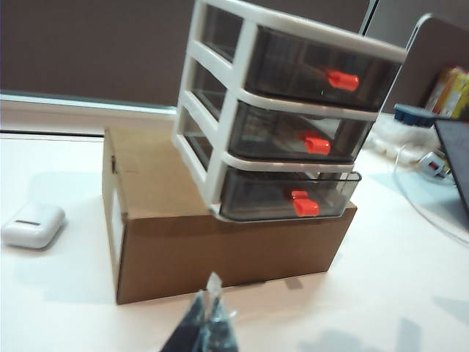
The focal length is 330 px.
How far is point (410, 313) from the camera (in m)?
0.362
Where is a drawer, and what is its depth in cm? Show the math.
Location: (253, 196)
Endpoints: (289, 218), (291, 172)
Size in pixels = √((291 - 289)² + (218 - 172)²) = 46 px
Actual size ≈ 4.1 cm
Distance from the camera = focal length × actual size / size in pixels = 330 × 4.1 / 46 = 29.4 cm
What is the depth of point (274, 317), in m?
0.316
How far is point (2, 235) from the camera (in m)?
0.308
